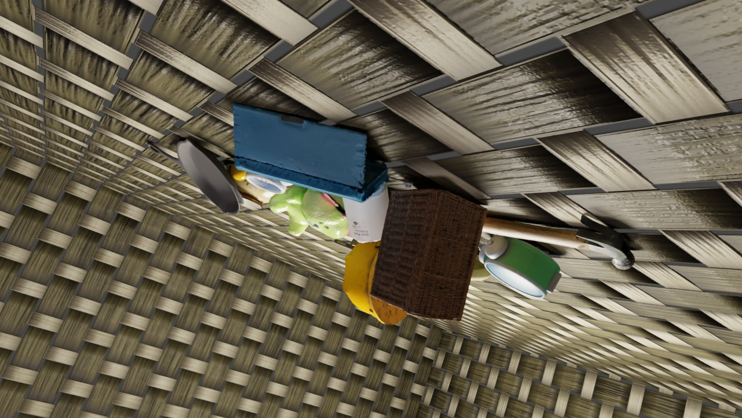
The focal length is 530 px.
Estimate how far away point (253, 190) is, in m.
1.173
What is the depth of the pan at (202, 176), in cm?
118.3
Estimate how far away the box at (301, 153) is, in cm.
80.0
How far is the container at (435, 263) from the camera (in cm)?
83.4
